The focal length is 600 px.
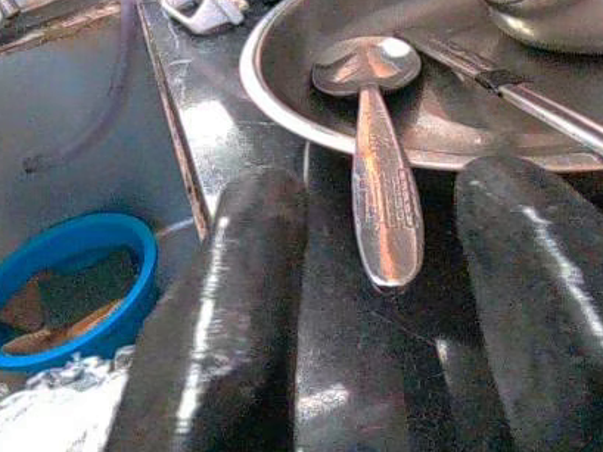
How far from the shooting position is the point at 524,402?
0.243 ft

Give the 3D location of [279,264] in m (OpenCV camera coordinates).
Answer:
(-0.003, 0.005, 0.074)

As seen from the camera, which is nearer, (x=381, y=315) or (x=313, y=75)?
(x=381, y=315)

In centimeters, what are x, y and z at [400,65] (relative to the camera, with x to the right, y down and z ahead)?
(3.6, -5.8, 20.9)

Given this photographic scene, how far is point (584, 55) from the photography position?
7.75 inches

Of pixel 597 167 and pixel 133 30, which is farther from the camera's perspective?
pixel 133 30

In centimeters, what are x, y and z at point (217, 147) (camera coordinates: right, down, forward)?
(-3.1, -2.9, 21.9)

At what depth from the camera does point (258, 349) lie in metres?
0.063

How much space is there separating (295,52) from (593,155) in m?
0.130

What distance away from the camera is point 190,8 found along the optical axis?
0.346 m

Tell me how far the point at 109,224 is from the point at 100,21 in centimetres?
17.4

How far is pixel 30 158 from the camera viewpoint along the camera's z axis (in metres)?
0.495

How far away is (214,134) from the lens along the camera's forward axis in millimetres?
228

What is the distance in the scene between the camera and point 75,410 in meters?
0.113

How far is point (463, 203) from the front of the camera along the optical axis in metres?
0.096

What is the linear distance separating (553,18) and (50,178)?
0.442 meters

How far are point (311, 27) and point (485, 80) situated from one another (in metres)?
0.093

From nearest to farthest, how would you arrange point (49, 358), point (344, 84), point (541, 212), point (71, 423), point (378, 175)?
point (541, 212)
point (71, 423)
point (378, 175)
point (344, 84)
point (49, 358)

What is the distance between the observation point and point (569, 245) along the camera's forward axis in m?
0.070

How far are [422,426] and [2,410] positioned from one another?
8.1 centimetres

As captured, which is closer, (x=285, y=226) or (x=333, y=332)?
(x=285, y=226)

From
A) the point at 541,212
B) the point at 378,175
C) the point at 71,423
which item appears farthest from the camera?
the point at 378,175

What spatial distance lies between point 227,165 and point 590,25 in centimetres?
12.7
